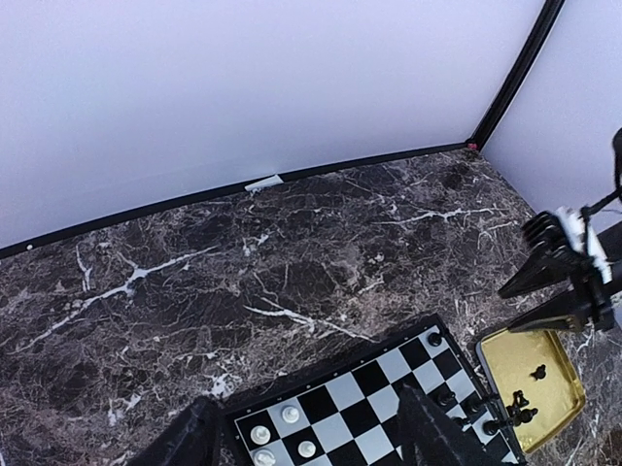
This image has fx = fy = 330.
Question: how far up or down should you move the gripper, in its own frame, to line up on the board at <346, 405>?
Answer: down by 7.4 inches

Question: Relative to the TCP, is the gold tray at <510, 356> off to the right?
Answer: yes

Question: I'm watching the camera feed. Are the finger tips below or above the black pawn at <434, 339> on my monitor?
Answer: below

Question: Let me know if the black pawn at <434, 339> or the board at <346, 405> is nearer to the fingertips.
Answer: the board

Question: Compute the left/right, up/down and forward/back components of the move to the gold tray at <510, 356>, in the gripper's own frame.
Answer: right by 11.2 inches, down by 8.7 inches and forward by 8.5 inches

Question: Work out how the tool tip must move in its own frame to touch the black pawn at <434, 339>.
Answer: right by 6.0 inches, down by 6.8 inches and forward by 8.5 inches

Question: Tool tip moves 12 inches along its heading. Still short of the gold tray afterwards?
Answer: no

